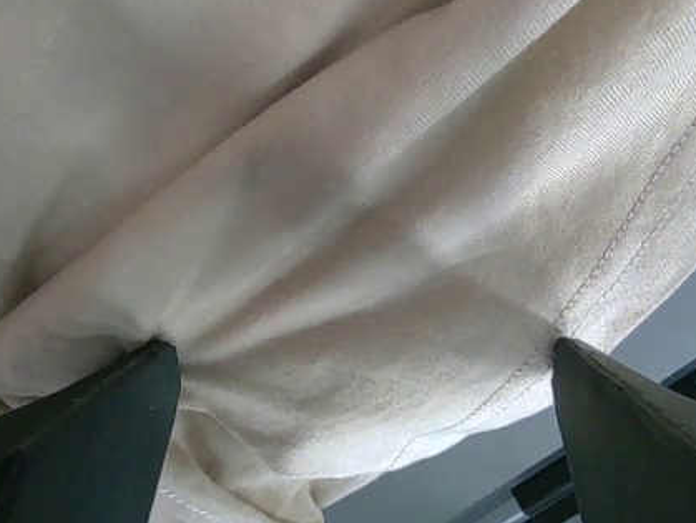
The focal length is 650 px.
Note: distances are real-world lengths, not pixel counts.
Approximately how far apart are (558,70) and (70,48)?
8.7 cm

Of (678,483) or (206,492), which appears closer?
(678,483)

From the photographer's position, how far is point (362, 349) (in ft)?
0.49

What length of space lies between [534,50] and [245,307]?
0.08 meters

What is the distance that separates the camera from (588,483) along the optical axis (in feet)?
0.40

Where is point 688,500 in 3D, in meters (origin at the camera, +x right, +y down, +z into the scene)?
(0.045, 0.032, 0.084)

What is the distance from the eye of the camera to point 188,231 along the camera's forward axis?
12.4cm

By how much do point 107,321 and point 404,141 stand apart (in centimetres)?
6.8

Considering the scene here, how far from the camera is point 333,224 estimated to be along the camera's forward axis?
132mm

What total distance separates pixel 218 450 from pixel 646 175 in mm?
122

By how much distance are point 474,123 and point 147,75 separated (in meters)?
0.06

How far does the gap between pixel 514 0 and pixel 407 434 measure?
10.5 cm

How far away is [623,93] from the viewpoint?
0.13 meters

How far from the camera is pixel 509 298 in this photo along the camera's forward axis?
150 millimetres

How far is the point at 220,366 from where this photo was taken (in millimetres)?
148

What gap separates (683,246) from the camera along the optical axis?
15.0cm

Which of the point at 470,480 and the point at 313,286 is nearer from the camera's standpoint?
the point at 313,286

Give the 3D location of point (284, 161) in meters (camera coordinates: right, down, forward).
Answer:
(-0.012, -0.018, 0.121)

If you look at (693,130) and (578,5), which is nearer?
(578,5)

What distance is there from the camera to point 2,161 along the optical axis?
0.11m

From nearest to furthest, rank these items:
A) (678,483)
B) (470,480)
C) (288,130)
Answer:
(678,483), (288,130), (470,480)

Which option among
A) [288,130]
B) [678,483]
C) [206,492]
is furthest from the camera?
[206,492]

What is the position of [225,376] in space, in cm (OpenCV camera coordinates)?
(-2.8, 2.6, 14.9)
